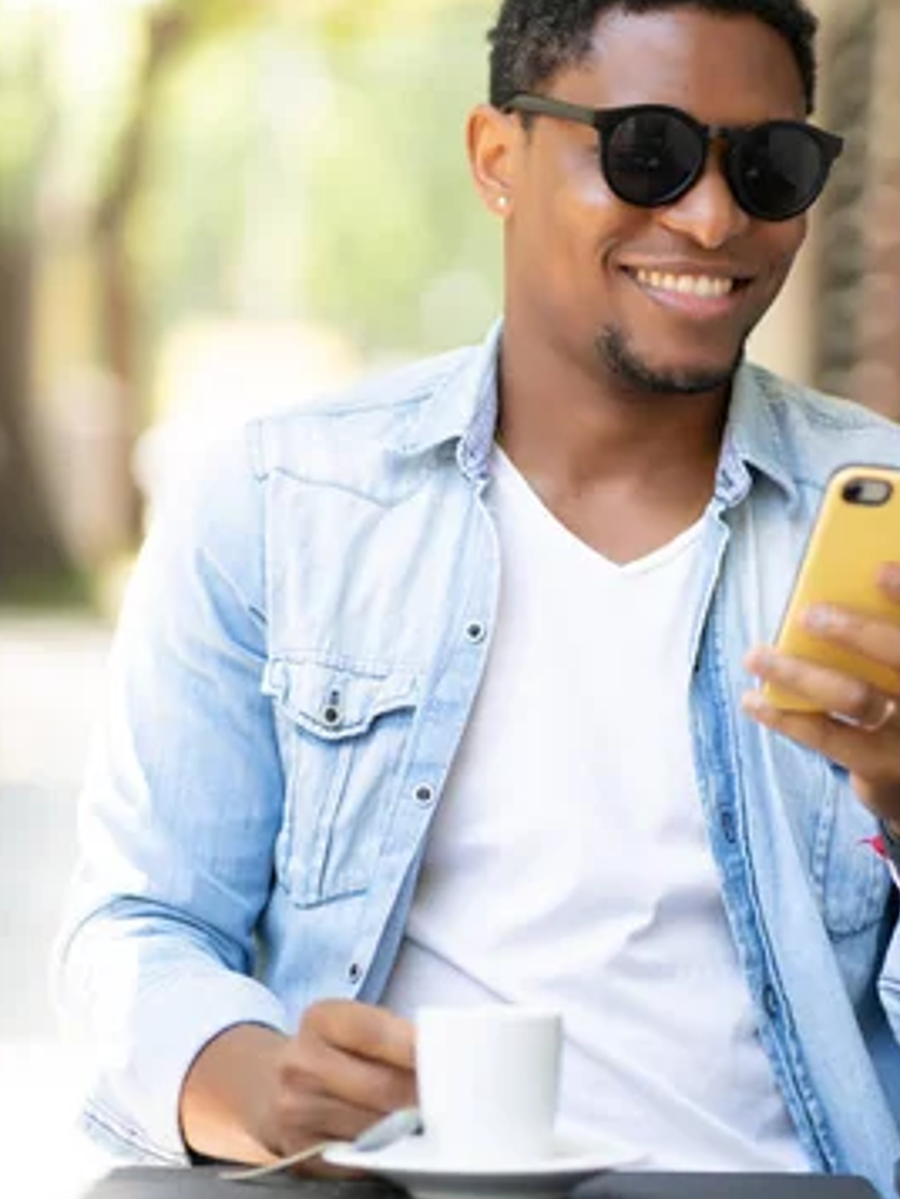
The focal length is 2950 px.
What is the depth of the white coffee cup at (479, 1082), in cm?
177.8
